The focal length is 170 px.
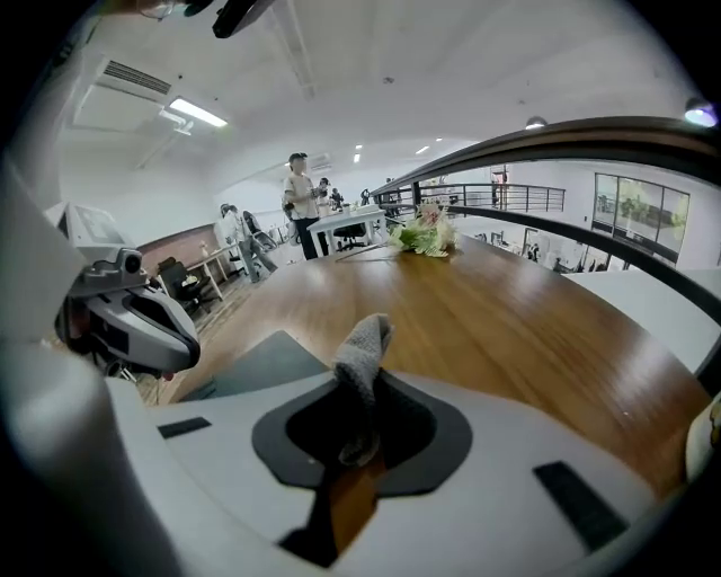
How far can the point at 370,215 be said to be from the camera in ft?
5.285

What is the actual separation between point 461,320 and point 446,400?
0.438ft

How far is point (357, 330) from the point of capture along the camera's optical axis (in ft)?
0.369

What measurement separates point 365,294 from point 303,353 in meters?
0.138

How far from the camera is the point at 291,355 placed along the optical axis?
15.4 cm

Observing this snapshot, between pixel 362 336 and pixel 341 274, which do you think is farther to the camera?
pixel 341 274

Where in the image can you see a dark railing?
(542, 144)

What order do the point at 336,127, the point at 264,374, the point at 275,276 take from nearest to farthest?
1. the point at 264,374
2. the point at 275,276
3. the point at 336,127

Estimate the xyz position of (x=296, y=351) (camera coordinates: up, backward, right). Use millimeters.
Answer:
(-65, -158, -67)

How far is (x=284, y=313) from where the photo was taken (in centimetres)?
26.3

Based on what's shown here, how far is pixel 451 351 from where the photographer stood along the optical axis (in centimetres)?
14.2

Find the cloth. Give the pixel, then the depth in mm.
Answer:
[362,343], 104 mm

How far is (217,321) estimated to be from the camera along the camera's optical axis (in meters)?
1.921

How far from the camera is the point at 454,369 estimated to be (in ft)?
0.412

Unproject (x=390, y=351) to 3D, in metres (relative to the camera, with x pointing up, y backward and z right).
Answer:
(-0.063, -0.160, 0.025)

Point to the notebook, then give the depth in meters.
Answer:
(250, 364), 0.147 meters

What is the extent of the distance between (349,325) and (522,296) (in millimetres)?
228

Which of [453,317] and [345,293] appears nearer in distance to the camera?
[453,317]

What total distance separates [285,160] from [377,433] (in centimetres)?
450.8

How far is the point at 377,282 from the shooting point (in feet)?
0.974
